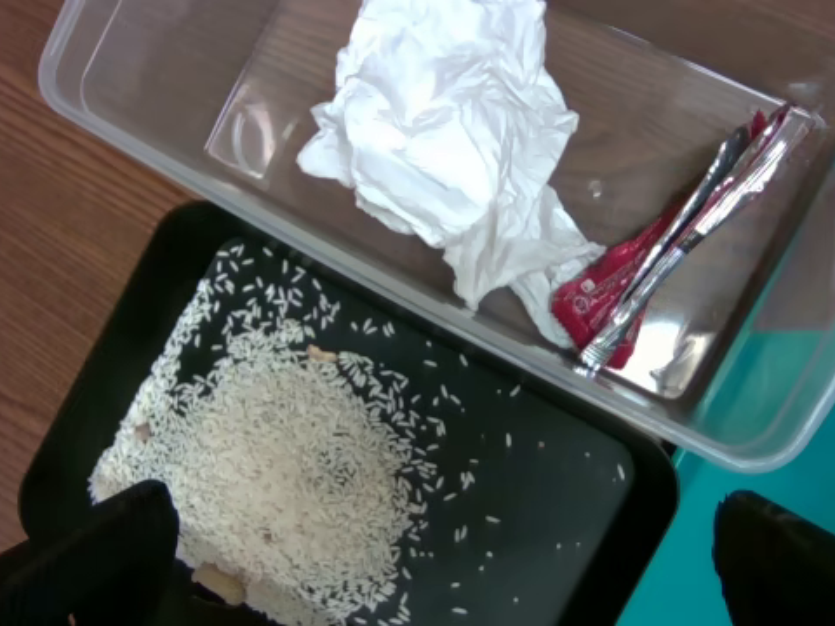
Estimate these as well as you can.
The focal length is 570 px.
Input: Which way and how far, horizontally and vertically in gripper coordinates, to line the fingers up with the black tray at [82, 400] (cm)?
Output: 19 cm to the left, 9 cm down
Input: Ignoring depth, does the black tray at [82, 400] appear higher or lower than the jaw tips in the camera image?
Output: higher
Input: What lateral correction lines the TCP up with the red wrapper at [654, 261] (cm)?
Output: 9 cm to the right
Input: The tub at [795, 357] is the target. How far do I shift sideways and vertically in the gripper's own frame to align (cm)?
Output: 13 cm to the right, 3 cm down
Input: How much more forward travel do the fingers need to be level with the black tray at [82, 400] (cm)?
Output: 16 cm
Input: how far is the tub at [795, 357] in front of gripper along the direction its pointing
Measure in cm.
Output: 10 cm
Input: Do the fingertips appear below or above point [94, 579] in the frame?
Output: above
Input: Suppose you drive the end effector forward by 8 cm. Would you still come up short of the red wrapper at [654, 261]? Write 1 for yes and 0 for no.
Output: 1
